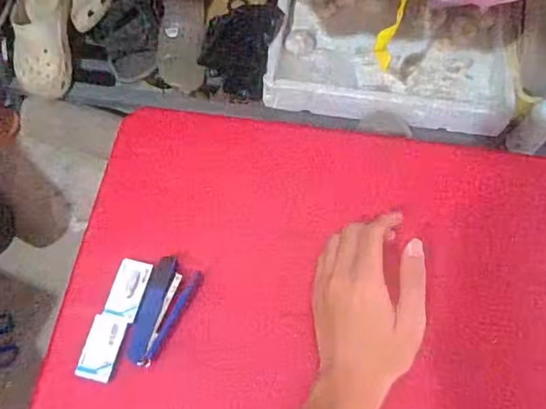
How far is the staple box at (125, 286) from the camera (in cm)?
47.0
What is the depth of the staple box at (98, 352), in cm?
45.4
